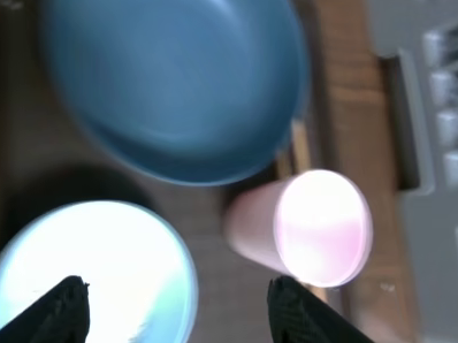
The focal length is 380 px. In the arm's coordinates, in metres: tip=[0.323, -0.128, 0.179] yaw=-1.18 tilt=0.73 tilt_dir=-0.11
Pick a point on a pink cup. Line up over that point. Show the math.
Pink cup: pixel (284, 210)
Where the gripper would land: (72, 252)
Offset right in the picture ≈ 0.121 m
Offset up in the picture ≈ 0.029 m
Picture right, in the arm's axes = (cos(yaw), sin(yaw)) = (cos(-1.18), sin(-1.18)) = (0.381, -0.925)
Picture up, in the arm's axes = (-sin(yaw), cos(yaw)) = (0.925, 0.381)
Move = offset right * picture right + offset up * picture up = 0.121 * (0.381, -0.925) + 0.029 * (0.925, 0.381) = (0.073, -0.101) m
Goal = tip + move = (0.323, -0.128) + (0.073, -0.101) = (0.396, -0.229) m
Distance to move = sqrt(0.073^2 + (-0.101)^2) = 0.125 m
Lined up before moving (within 0.02 m)? 0.125 >= 0.02, so no
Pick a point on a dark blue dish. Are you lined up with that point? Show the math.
Dark blue dish: pixel (175, 46)
Where the gripper would land: (72, 252)
Offset right in the picture ≈ 0.075 m
Offset up in the picture ≈ 0.167 m
Picture right, in the arm's axes = (cos(yaw), sin(yaw)) = (cos(-1.18), sin(-1.18)) = (0.381, -0.925)
Picture up, in the arm's axes = (-sin(yaw), cos(yaw)) = (0.925, 0.381)
Move = offset right * picture right + offset up * picture up = 0.075 * (0.381, -0.925) + 0.167 * (0.925, 0.381) = (0.183, -0.006) m
Goal = tip + move = (0.323, -0.128) + (0.183, -0.006) = (0.506, -0.134) m
Distance to move = sqrt(0.183^2 + (-0.006)^2) = 0.183 m
Lined up (within 0.02 m)? 0.183 >= 0.02, so no
